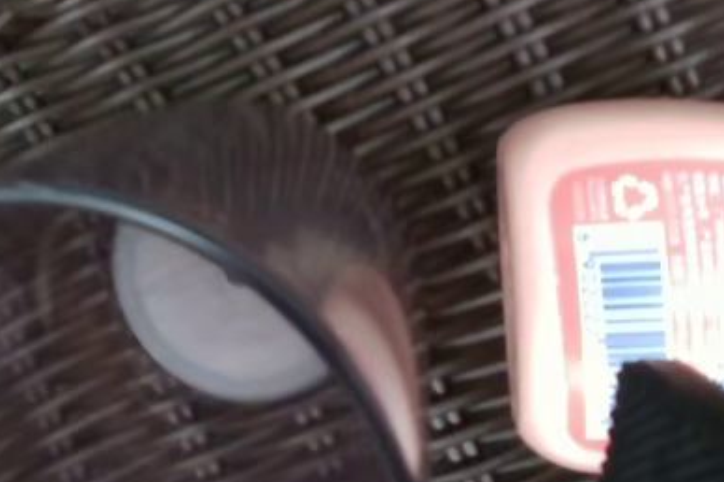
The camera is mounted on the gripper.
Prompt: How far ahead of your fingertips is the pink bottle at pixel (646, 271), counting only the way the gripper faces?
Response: 0.036 metres

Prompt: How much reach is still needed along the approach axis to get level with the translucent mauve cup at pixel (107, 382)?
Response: 0.071 metres

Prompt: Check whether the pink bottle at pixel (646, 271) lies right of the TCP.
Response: Yes

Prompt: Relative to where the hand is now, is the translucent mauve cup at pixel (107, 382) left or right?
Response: Left

